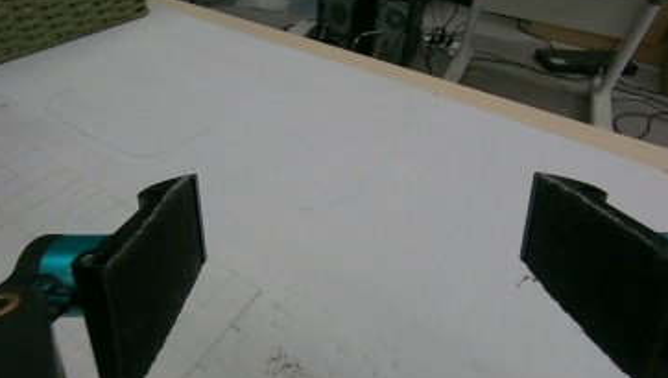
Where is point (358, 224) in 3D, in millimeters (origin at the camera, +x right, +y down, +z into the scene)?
(16, 22, 255)

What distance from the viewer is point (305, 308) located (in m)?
0.21

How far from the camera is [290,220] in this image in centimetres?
25.4

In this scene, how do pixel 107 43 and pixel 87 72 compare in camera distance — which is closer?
pixel 87 72

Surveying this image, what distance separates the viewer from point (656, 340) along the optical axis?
66 millimetres

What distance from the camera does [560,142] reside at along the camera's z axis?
0.34 meters

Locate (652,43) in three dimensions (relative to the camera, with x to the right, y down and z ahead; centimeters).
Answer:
(155.4, -71.3, 198.3)

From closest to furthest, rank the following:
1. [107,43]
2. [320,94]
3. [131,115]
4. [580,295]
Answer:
[580,295]
[131,115]
[320,94]
[107,43]

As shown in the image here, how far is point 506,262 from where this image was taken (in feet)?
0.79

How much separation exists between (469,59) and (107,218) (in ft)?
6.55

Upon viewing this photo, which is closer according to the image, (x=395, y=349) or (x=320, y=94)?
(x=395, y=349)

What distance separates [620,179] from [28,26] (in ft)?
1.81

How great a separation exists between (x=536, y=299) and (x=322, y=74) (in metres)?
0.28

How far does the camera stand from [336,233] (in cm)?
24.9

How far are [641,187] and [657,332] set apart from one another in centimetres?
29.6

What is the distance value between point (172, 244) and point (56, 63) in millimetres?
416

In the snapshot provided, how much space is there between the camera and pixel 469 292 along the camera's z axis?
0.734 ft

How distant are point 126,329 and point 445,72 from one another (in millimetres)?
1814

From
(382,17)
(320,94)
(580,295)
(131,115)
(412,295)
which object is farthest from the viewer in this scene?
(382,17)

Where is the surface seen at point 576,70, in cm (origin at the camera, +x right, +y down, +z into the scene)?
(113.8, -55.5, 189.7)

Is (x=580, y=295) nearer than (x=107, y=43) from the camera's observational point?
Yes

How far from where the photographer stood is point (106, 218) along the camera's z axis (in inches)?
9.60

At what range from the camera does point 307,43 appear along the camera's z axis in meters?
0.48
